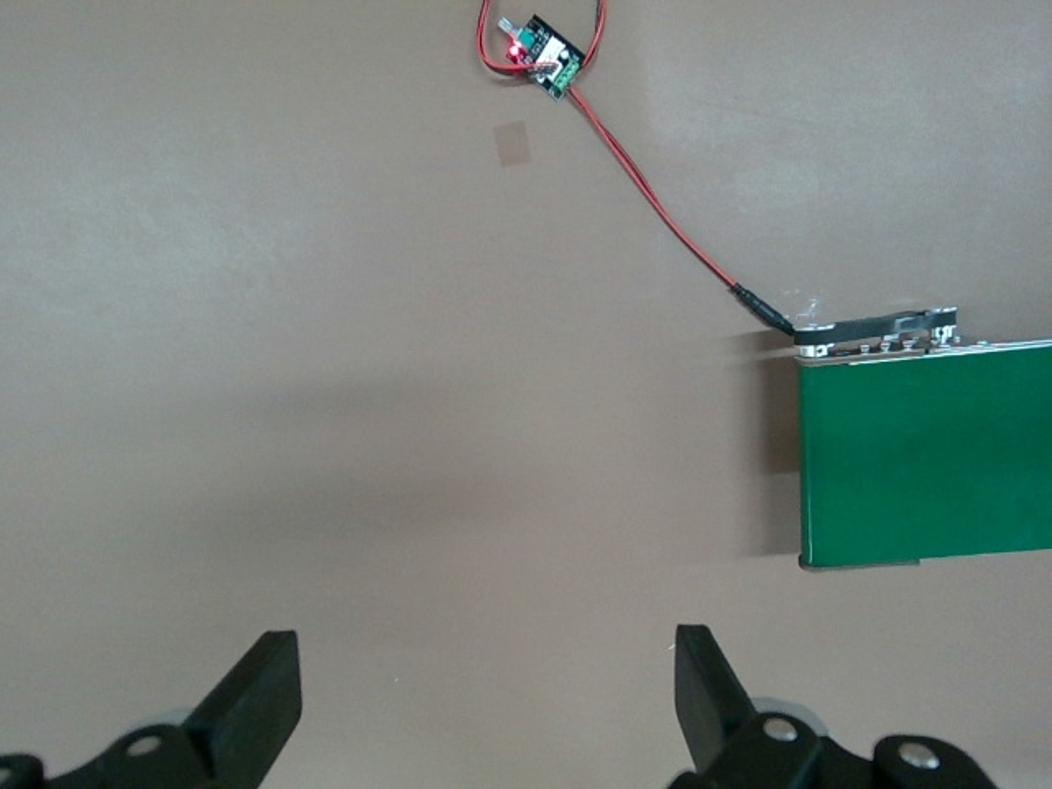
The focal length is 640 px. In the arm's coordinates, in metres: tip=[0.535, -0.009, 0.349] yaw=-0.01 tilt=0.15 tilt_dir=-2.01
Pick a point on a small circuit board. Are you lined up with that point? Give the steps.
Small circuit board: at (543, 51)
Spot straight below the gripper: (545, 379)
Gap right in the picture ≈ 0.004 m
Gap up in the picture ≈ 0.240 m
Picture right, in the arm's axes = (cos(yaw), sin(yaw)) = (cos(-0.01), sin(-0.01)) = (1.000, -0.010)
Picture up, in the arm's axes = (-sin(yaw), cos(yaw)) = (0.010, 1.000)
Move = gap right × picture right + gap up × picture up = 0.004 × (1.000, -0.010) + 0.240 × (0.010, 1.000) = (0.006, 0.240) m
Target = tip + move = (0.535, -0.009) + (0.006, 0.240) = (0.541, 0.231) m
Distance to move = √(0.006² + 0.240²) = 0.240 m
Lined up (within 0.02 m)? 0.240 ≥ 0.02, so no
